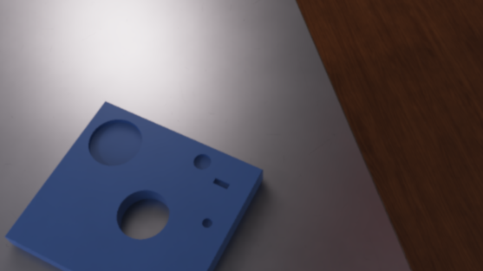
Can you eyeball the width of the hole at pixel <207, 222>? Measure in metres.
0.008
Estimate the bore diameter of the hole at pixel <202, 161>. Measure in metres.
0.015
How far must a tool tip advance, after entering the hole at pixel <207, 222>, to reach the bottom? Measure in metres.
0.003
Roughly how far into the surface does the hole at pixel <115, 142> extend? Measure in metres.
0.005
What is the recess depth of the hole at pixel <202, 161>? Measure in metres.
0.004
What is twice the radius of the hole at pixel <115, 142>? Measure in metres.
0.048
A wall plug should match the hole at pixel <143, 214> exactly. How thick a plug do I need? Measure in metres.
0.044
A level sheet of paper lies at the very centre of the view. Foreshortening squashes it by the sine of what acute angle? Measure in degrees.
60
